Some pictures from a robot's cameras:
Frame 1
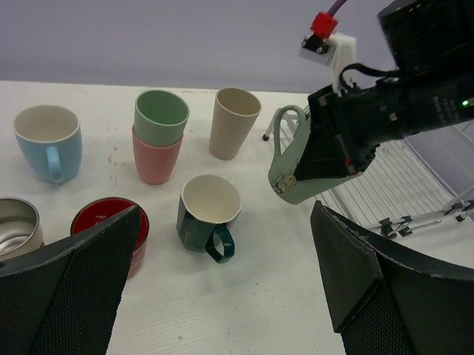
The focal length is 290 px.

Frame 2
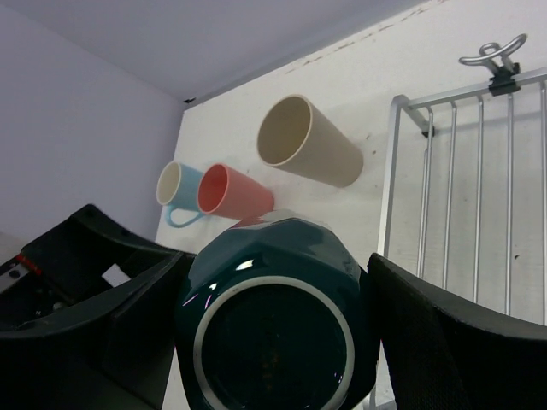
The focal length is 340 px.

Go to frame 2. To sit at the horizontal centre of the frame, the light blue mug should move right.
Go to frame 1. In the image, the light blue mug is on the left.
